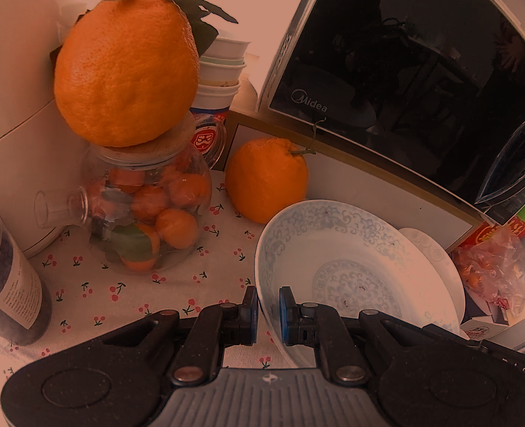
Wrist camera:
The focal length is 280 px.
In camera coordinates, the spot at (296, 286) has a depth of 7.0in.
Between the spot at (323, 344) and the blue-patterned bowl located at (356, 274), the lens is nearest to the spot at (323, 344).
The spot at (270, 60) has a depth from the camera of 10.0in.
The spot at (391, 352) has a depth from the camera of 2.5in.
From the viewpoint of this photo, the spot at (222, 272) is 10.6in away.
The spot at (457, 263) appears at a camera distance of 22.1in.
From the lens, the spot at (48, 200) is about 6.1in away.
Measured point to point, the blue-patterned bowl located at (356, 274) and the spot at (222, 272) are 5.2in apart.
